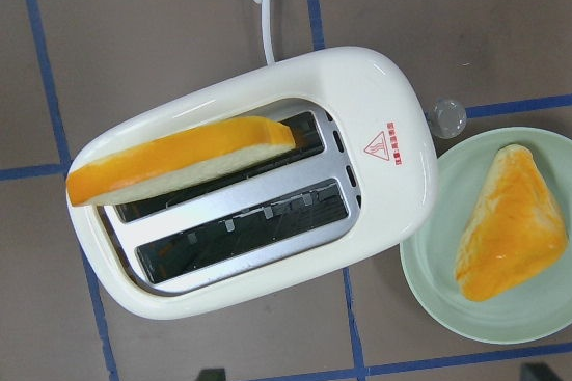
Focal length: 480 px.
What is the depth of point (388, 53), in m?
0.423
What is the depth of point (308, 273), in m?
0.294
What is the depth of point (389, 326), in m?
0.469
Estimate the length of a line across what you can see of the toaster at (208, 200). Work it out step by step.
True span: about 21.8 cm
Edges: (82, 246), (425, 123)
Apparent span = sqrt((425 - 82)^2 + (246 - 123)^2) = 364 px
